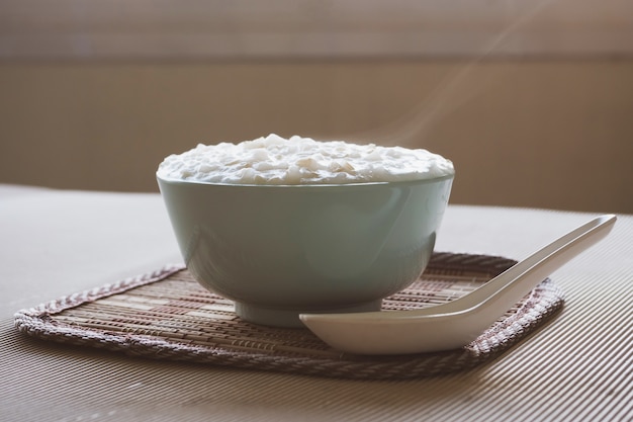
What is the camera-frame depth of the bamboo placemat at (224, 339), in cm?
59.1
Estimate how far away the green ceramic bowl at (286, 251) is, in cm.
58.5
